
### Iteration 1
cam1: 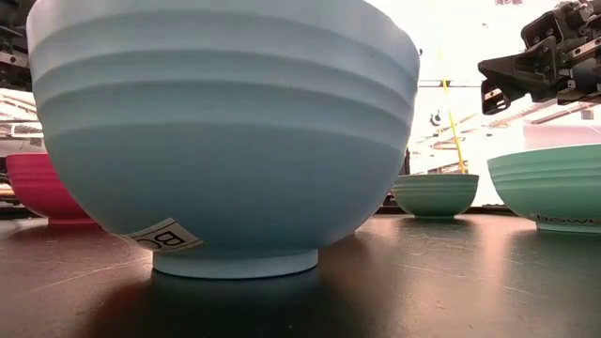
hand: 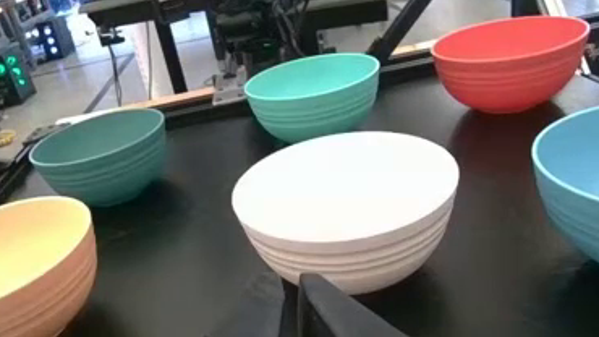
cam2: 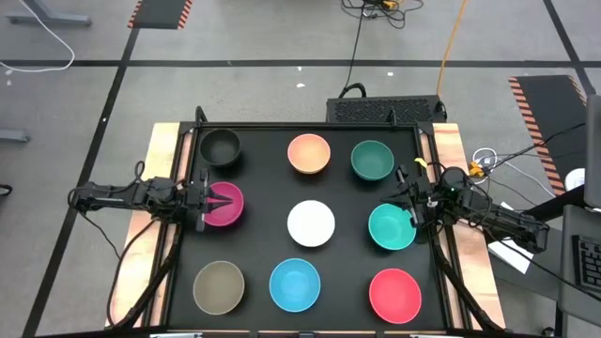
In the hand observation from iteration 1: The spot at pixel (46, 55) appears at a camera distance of five hundred fifty-eight centimetres.
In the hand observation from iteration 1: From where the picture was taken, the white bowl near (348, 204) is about forty-two centimetres away.

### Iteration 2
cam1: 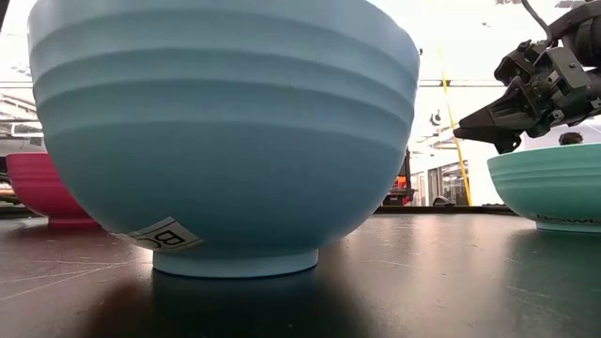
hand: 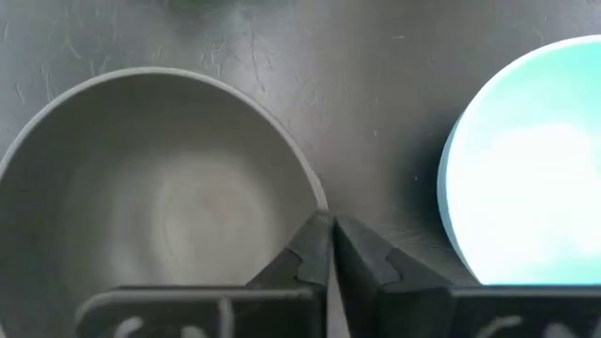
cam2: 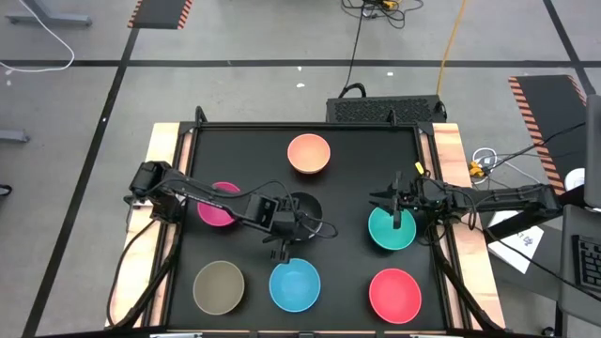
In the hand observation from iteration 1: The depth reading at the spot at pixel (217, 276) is forty-one centimetres.
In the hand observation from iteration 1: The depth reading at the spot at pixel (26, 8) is five hundred sixteen centimetres.
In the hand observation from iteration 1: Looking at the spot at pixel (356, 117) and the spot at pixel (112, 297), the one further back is the spot at pixel (356, 117).
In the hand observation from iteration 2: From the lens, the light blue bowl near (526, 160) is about twenty centimetres away.
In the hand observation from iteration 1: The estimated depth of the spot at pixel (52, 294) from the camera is thirty-three centimetres.
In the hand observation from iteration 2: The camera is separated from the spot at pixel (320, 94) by twenty-three centimetres.
